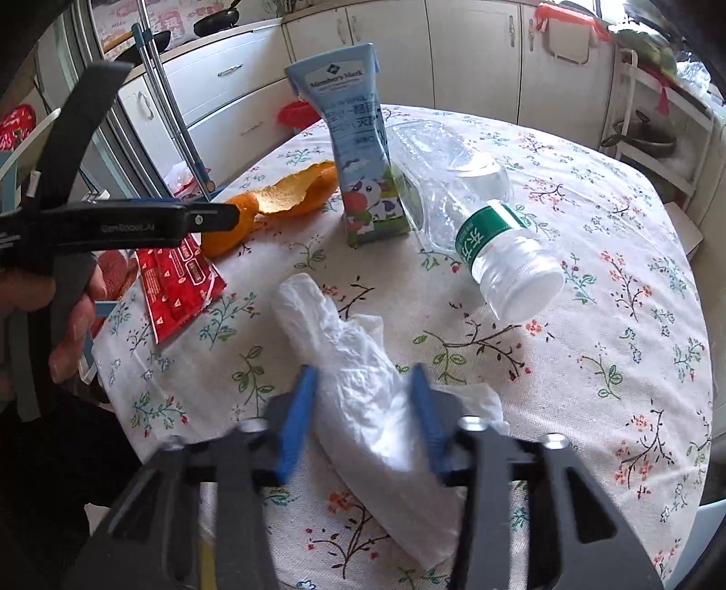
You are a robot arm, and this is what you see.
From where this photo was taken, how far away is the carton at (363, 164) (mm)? About 135mm
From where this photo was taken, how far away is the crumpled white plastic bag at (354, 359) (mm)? About 116mm
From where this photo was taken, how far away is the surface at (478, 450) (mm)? About 64mm
